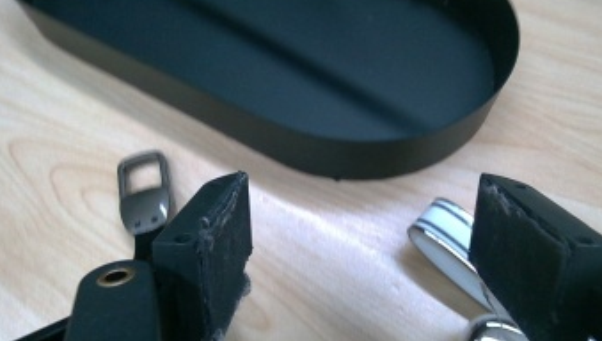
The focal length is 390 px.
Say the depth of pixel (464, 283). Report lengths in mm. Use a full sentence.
The depth of pixel (464, 283) is 138 mm.

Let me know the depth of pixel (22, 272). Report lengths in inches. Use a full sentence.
The distance between the lens and pixel (22, 272) is 6.2 in.

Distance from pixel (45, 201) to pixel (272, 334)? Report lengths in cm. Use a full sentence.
Pixel (272, 334) and pixel (45, 201) are 11.7 cm apart.

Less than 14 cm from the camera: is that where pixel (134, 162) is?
no

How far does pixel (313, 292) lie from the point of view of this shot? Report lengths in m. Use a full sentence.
The distance between the lens and pixel (313, 292) is 0.146 m.

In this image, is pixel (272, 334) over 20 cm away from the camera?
no

